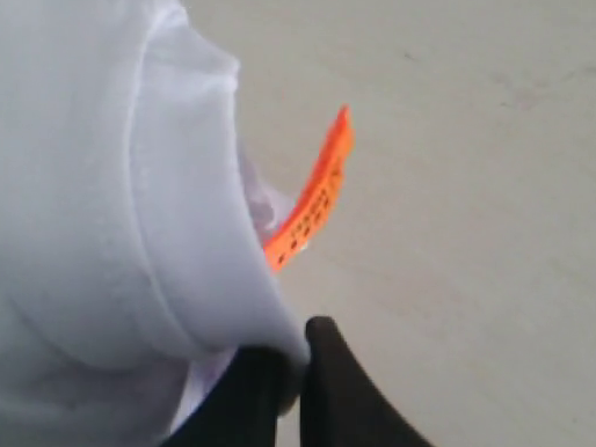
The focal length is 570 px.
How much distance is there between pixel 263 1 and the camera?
0.660 feet

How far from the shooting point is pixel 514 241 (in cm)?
17.3

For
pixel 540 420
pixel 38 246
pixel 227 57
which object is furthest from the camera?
pixel 227 57

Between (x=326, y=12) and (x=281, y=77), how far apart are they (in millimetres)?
31

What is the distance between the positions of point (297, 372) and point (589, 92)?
0.146 m

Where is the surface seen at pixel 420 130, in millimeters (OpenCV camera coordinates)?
(40, -30, 185)

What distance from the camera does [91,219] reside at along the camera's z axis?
12.3 centimetres

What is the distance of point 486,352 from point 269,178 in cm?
8.2

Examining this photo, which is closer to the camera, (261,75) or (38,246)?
(38,246)

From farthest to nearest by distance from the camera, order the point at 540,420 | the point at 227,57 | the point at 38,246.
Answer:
the point at 227,57 → the point at 540,420 → the point at 38,246

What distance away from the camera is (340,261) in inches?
6.74

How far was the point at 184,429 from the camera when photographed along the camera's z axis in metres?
0.076

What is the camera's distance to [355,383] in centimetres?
9.0

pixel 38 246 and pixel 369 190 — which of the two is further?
pixel 369 190

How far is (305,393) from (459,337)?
0.255 feet

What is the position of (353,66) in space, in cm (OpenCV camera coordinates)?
(1.9, -5.3, 19.3)

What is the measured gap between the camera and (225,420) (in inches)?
3.09

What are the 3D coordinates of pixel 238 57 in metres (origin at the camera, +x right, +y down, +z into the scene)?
(-0.020, -0.057, 0.194)

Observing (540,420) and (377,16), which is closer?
(540,420)

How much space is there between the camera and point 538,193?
0.178 metres

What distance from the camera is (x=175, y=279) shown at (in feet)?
0.403

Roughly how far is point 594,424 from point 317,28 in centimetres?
14.8

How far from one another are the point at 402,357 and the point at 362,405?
0.268ft
